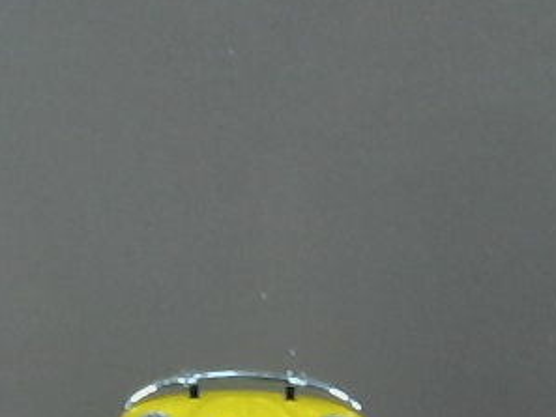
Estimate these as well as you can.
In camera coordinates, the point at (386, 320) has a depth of 9.6 inches.
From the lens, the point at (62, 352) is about 9.2 inches away.
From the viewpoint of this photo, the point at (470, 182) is 9.9 inches away.
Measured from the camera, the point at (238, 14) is 9.9 inches away.
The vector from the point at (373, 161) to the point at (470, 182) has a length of 1.1 inches.
